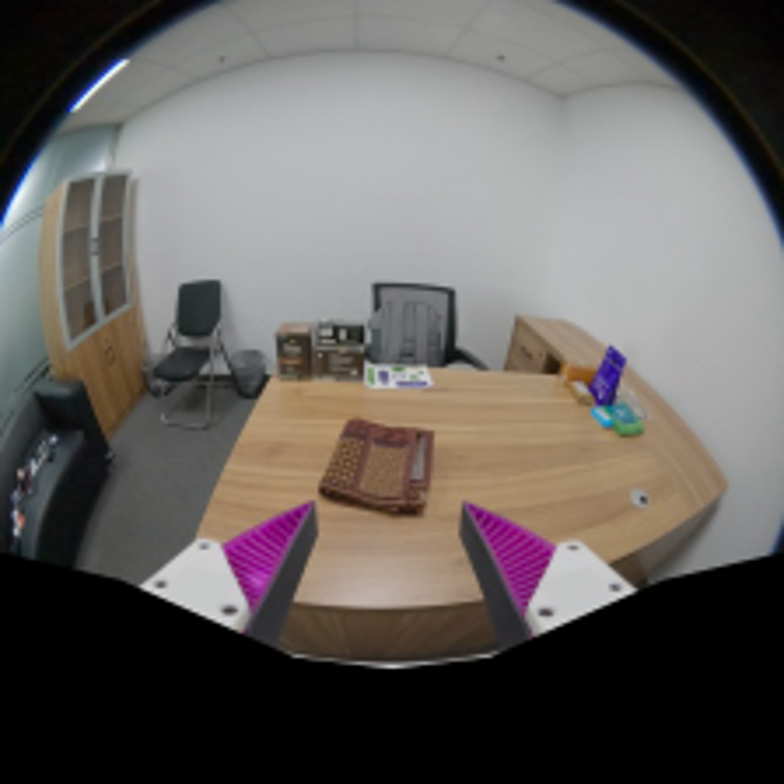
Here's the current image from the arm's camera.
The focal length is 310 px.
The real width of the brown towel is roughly 17.6 centimetres.
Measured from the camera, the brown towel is 55.7 centimetres away.
